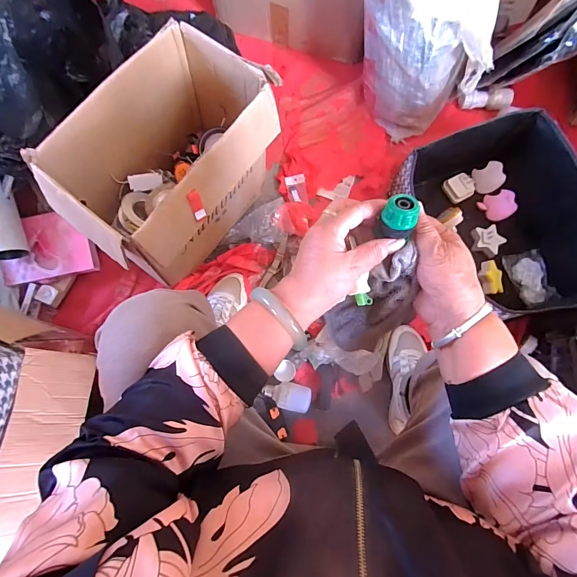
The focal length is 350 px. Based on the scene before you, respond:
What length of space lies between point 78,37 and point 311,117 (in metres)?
0.551

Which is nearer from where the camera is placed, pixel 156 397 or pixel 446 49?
pixel 156 397

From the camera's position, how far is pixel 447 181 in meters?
0.915

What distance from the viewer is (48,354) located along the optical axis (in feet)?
1.568

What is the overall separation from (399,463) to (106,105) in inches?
27.91

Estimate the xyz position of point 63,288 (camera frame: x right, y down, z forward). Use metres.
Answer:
(-0.531, 0.002, 0.808)

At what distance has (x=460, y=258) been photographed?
1.063ft

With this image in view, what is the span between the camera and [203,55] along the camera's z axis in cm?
65.2

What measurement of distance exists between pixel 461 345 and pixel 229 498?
0.237 meters

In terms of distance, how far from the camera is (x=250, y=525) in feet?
0.745

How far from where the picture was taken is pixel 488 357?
30.3 centimetres

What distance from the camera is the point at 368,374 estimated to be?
0.784 meters

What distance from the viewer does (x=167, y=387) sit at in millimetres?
289

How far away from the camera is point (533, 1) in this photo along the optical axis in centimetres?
95.3

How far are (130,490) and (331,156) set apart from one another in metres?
0.865

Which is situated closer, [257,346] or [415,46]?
[257,346]

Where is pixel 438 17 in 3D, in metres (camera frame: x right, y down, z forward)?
(0.277, -0.501, 0.690)

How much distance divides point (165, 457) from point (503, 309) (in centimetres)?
62.6

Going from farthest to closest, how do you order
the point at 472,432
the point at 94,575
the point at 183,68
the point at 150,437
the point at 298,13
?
the point at 298,13 > the point at 183,68 > the point at 472,432 > the point at 150,437 > the point at 94,575

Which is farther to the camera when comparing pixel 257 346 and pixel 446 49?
pixel 446 49

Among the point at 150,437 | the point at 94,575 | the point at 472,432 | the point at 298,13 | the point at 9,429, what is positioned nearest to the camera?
the point at 94,575

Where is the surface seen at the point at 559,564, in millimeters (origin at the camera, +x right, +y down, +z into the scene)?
(188, 192, 234)

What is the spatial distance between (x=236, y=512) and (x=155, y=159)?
757 millimetres
